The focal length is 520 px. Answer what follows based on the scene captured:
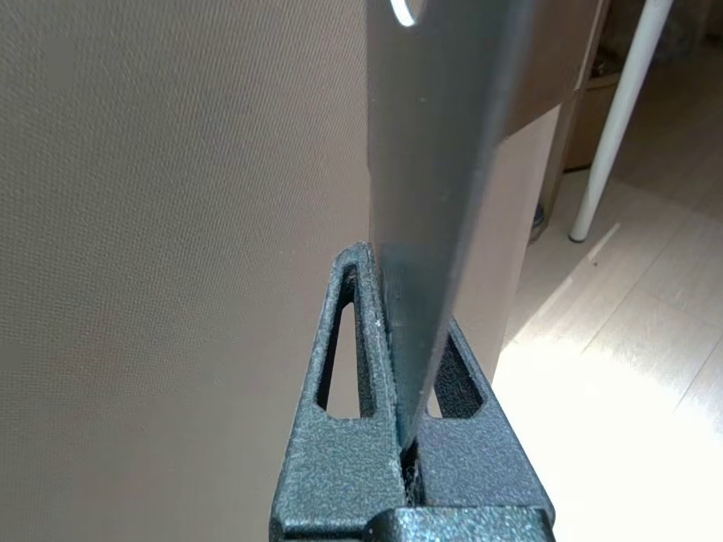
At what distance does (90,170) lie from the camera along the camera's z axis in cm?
15.1

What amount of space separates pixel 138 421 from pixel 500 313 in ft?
1.107

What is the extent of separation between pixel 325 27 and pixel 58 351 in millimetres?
147

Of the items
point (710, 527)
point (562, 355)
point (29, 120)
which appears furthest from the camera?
point (562, 355)

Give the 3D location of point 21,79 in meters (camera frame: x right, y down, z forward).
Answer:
(-0.085, -0.048, 0.127)

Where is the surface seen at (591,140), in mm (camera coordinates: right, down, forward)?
(620, -350, 1446)

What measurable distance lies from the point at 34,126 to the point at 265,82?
0.071 m

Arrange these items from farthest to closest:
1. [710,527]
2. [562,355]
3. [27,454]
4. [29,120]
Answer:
[562,355] > [710,527] > [27,454] > [29,120]

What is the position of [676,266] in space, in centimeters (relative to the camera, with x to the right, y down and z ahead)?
(74.6, -0.8, 127.4)

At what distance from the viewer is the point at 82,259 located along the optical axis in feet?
0.549

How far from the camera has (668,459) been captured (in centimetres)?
100.3

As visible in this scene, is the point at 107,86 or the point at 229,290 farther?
the point at 229,290

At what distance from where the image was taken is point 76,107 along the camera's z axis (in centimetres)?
13.9

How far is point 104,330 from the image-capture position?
0.190 m

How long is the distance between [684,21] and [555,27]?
188.2cm

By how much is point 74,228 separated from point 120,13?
0.214ft

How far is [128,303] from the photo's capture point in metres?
0.191

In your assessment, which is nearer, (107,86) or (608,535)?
(107,86)

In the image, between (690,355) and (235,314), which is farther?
(690,355)

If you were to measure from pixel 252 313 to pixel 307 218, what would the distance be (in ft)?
0.175

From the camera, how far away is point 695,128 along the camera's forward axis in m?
1.576

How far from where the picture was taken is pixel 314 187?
21.8 centimetres

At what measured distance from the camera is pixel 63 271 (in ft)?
0.542
